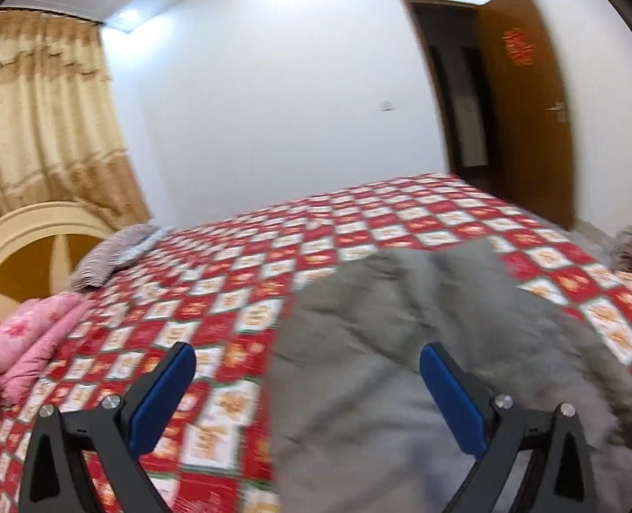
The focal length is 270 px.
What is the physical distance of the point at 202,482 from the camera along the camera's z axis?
0.19 m

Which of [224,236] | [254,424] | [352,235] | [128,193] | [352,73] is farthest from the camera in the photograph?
[352,73]

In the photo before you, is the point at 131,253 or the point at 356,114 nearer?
the point at 131,253

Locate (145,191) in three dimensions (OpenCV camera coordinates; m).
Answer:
(-1.335, -0.533, 1.780)

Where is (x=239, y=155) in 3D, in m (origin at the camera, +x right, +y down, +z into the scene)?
(-0.615, -0.829, 2.020)

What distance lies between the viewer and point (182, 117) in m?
1.86

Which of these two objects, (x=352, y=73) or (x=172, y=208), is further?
(x=172, y=208)

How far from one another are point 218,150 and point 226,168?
0.572 feet

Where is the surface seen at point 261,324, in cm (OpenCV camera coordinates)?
(-9.2, 11.3, 43.6)

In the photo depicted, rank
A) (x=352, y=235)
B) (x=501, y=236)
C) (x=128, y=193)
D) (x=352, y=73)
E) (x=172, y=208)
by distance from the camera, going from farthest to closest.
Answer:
1. (x=172, y=208)
2. (x=352, y=73)
3. (x=128, y=193)
4. (x=352, y=235)
5. (x=501, y=236)

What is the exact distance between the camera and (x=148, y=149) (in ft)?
6.15

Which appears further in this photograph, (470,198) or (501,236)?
(470,198)

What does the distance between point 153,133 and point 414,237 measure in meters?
2.36

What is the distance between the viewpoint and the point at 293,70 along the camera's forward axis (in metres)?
1.74

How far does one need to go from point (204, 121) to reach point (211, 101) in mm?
178

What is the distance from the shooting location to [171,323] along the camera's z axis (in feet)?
1.66

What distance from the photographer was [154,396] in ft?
0.22

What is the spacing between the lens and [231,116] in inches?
74.20

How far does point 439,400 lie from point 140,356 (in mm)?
529

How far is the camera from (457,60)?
2791 millimetres

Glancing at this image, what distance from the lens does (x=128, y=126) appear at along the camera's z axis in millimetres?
1602

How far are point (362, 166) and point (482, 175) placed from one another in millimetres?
2464

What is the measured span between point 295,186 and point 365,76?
42.78 inches
